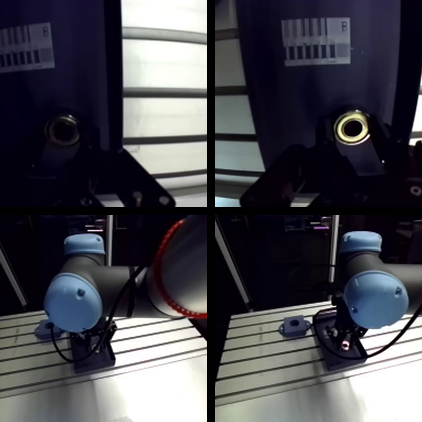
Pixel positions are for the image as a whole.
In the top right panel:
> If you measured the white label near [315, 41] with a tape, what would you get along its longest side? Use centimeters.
5.0 cm.
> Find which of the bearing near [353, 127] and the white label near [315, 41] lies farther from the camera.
The bearing.
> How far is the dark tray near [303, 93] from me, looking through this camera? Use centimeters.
17.0 cm.
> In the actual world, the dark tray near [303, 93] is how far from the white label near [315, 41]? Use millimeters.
44 mm.
